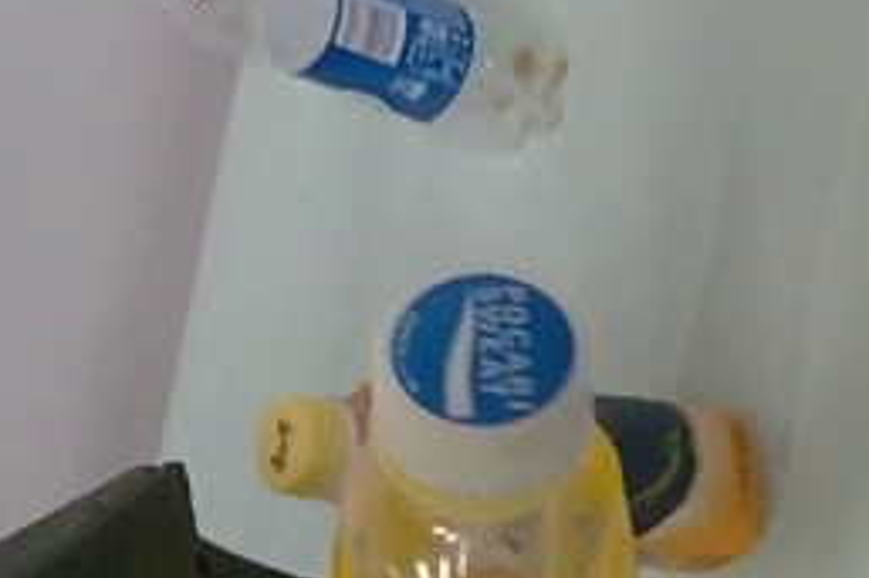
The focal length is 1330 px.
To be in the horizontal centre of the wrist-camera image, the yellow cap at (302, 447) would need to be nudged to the right.
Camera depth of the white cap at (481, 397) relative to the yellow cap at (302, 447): closer.
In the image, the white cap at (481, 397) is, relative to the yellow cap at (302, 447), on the right.
